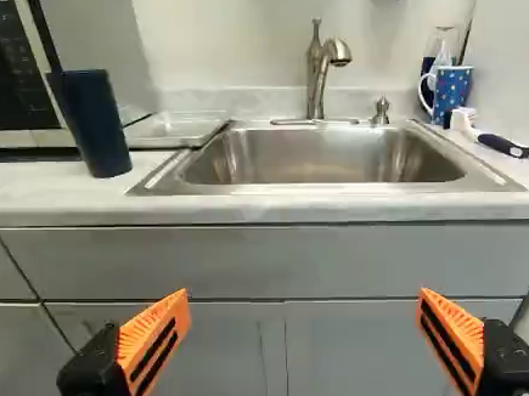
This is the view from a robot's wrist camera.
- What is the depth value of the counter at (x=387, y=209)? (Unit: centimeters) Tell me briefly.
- The camera is 44.8 cm from the counter at (x=387, y=209).
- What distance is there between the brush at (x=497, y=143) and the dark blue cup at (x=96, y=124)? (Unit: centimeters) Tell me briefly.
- Around 77.4 cm, point to point.
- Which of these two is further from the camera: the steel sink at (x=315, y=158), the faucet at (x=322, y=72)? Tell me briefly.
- Farther: the steel sink
